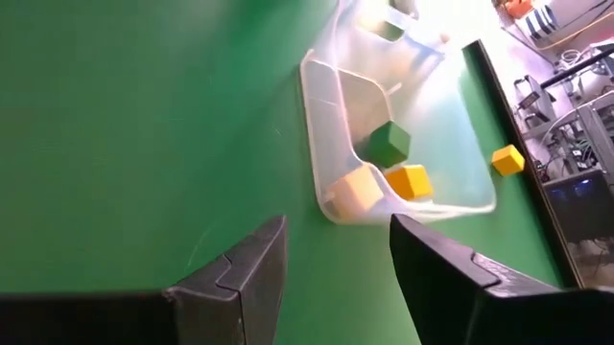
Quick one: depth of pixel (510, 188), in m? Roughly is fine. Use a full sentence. Pixel (510, 188) lies at roughly 0.47 m from the camera.
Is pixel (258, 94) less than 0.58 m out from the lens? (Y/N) Y
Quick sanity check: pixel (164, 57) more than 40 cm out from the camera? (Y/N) N
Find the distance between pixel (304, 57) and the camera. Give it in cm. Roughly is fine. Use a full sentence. Relative to the camera, pixel (304, 57) sits at a depth of 30 cm.
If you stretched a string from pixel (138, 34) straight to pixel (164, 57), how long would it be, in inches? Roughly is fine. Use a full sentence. Taking depth into account, pixel (138, 34) and pixel (164, 57) are 1 in apart.
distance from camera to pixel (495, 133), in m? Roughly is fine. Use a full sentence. The range from the camera to pixel (495, 133) is 0.52 m.
